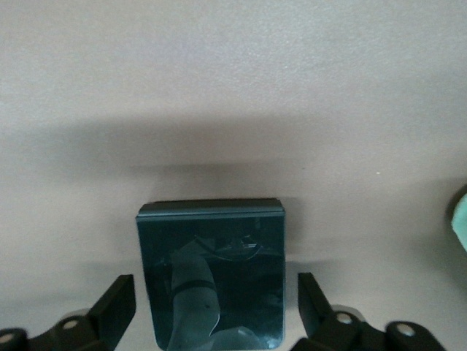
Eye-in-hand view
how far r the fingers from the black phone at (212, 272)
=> 33 millimetres
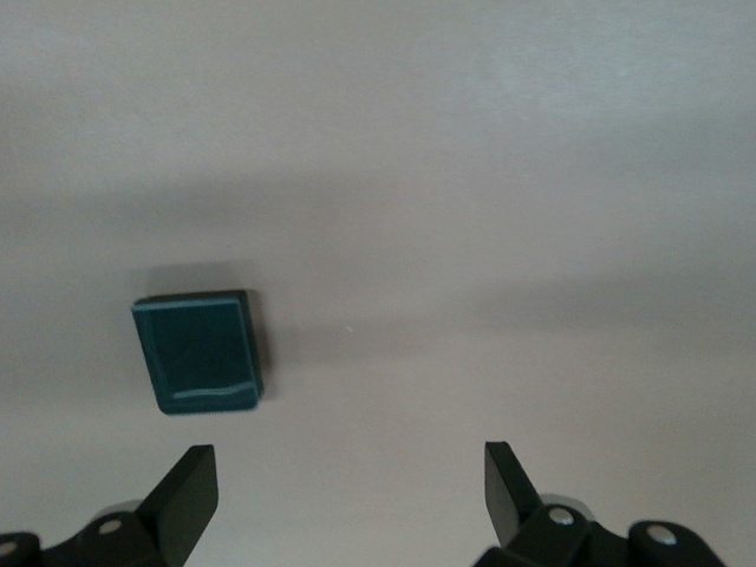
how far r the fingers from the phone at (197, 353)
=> 171 millimetres
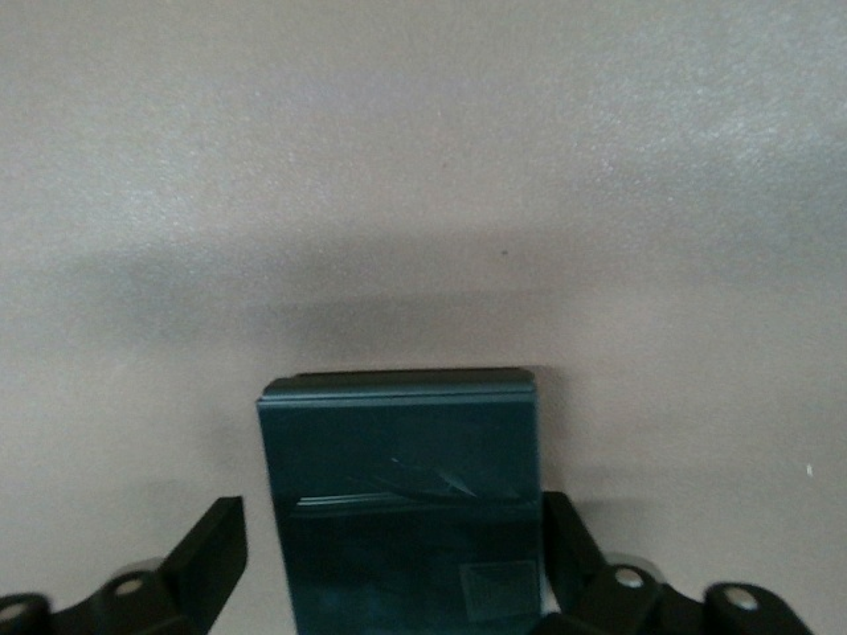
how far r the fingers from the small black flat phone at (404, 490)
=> 41 millimetres
